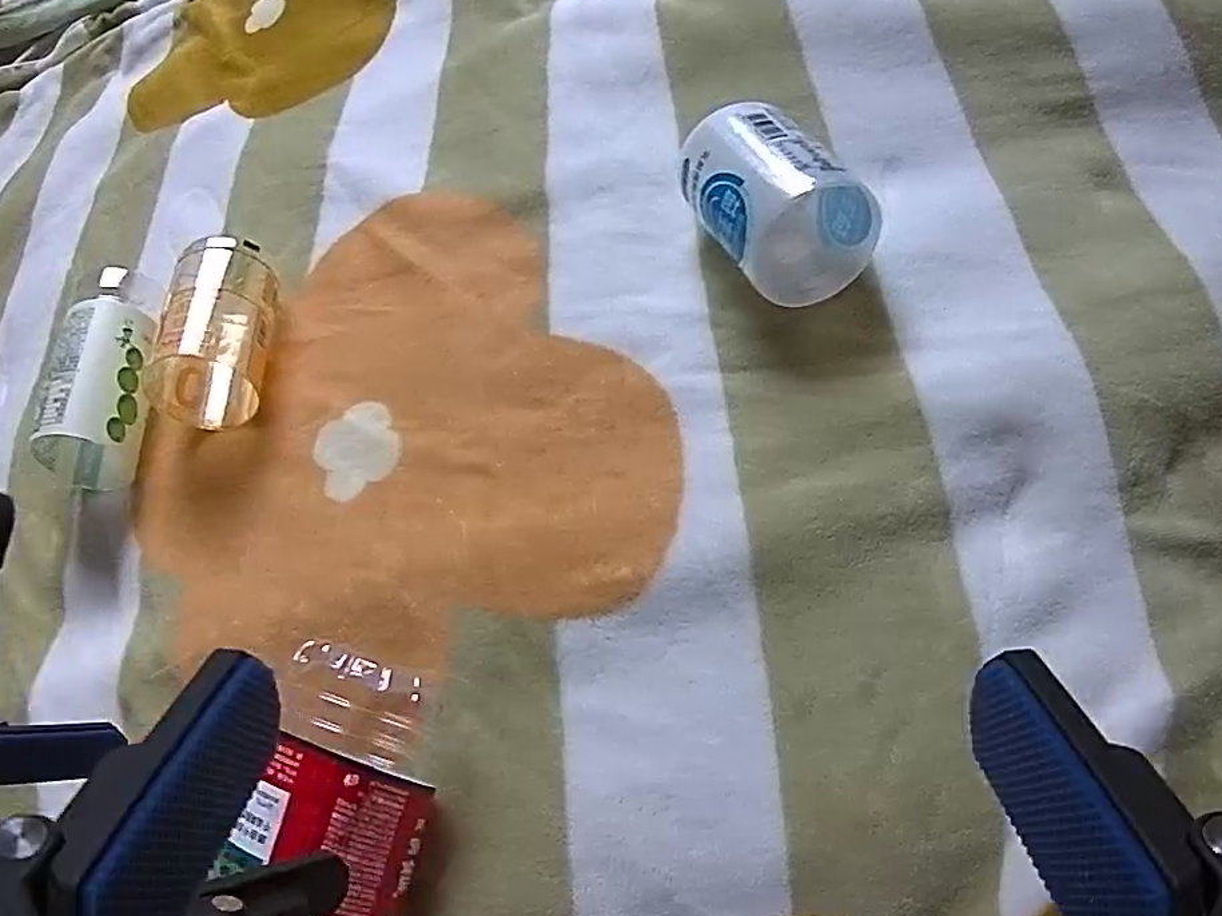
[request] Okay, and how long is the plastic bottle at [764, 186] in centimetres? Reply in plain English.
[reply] Roughly 9.0 centimetres.
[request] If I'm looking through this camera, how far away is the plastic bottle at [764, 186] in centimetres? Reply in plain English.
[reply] Depth: 29.1 centimetres.
